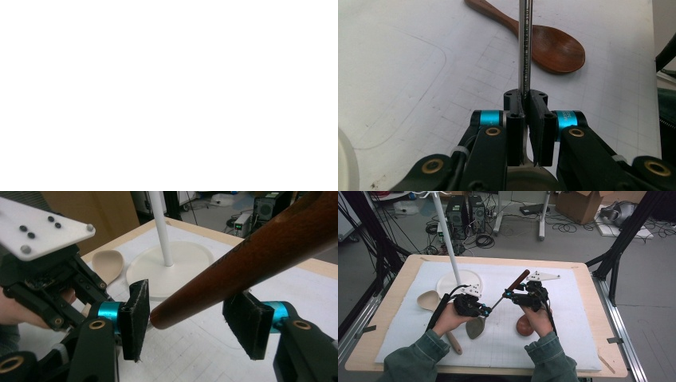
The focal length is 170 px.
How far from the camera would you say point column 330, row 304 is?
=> Around 270 millimeters.
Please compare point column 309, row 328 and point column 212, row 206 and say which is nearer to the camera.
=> Point column 309, row 328.
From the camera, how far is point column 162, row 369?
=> Around 246 millimeters.
